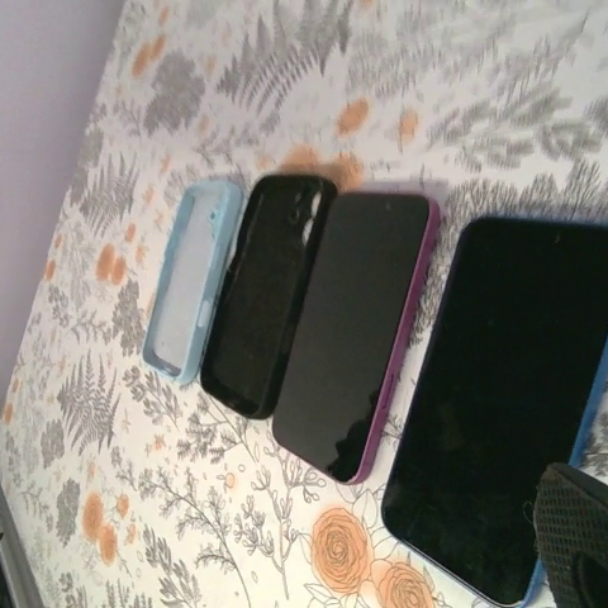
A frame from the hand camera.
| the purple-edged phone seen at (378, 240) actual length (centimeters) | 14.4 |
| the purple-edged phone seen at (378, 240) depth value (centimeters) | 27.6 |
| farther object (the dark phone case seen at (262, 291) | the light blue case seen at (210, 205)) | light blue case |
